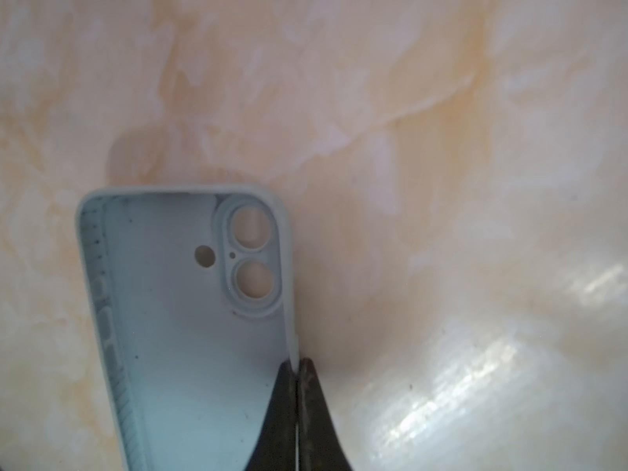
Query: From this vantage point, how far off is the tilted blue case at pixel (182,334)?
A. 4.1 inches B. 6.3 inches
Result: A
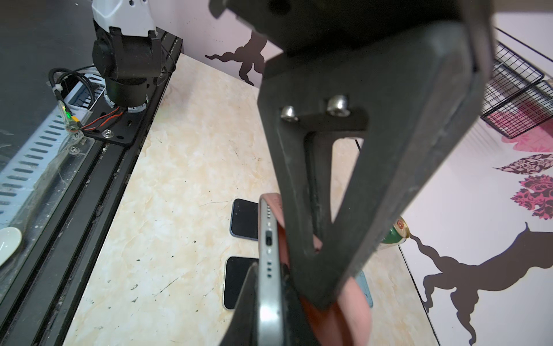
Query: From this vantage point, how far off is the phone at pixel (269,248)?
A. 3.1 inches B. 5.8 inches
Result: A
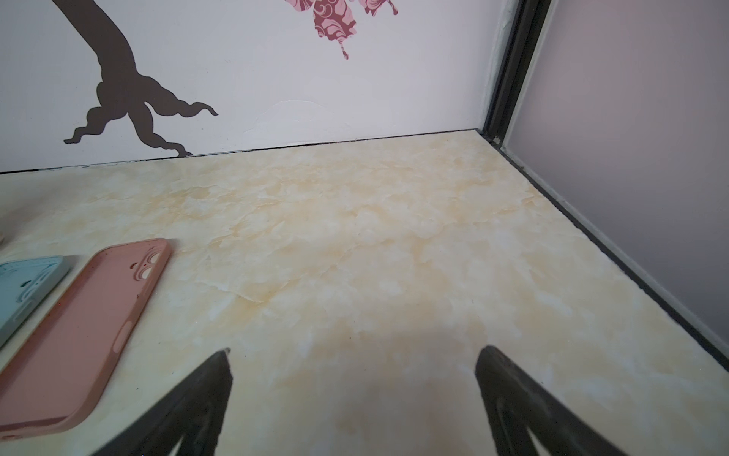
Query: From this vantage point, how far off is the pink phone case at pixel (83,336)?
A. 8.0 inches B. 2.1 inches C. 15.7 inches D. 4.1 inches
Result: A
